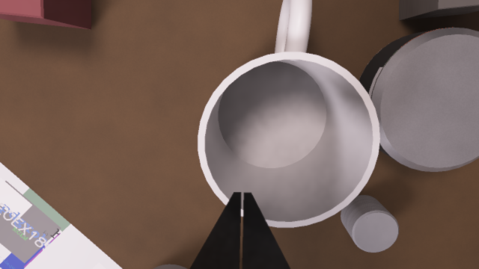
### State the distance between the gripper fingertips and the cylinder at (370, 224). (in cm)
12.2cm, roughly.

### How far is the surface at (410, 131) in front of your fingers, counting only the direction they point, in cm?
6.5cm forward.

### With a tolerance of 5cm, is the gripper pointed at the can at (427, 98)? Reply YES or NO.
NO

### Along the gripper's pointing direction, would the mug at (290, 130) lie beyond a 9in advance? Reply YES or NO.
NO

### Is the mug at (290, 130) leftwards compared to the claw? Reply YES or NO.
NO

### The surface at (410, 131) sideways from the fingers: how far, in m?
About 0.098m to the right.

